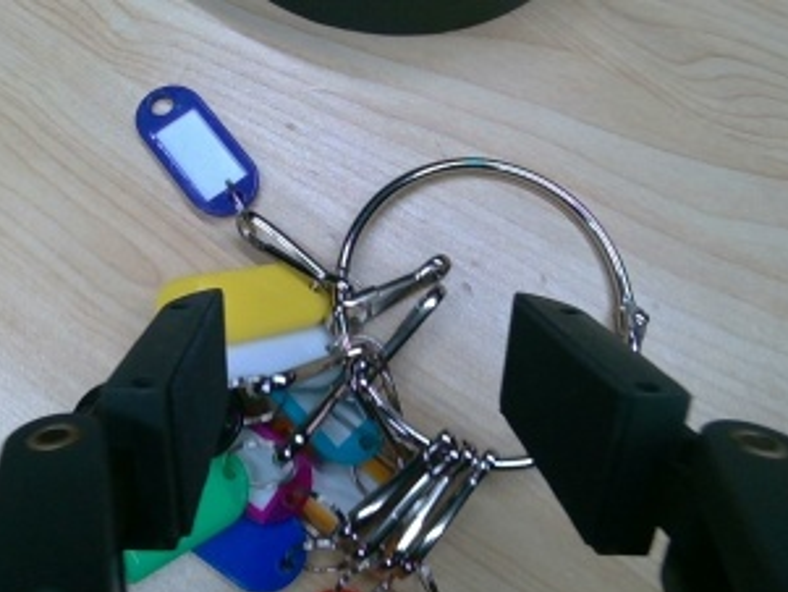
the blue tag seen at (205, 161) depth (from camera) (inches):
6
